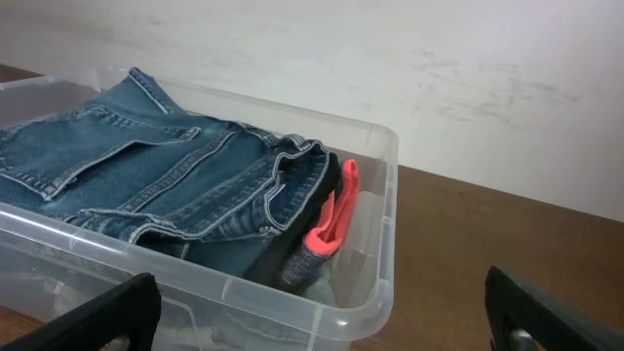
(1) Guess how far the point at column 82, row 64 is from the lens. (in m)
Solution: ~0.733 m.
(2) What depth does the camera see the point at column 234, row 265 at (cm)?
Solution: ~21.5 cm.
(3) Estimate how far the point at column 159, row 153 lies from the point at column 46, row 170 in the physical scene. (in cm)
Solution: ~7.9 cm.
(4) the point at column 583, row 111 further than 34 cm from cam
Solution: Yes.
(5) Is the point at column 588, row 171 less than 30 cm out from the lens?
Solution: No.
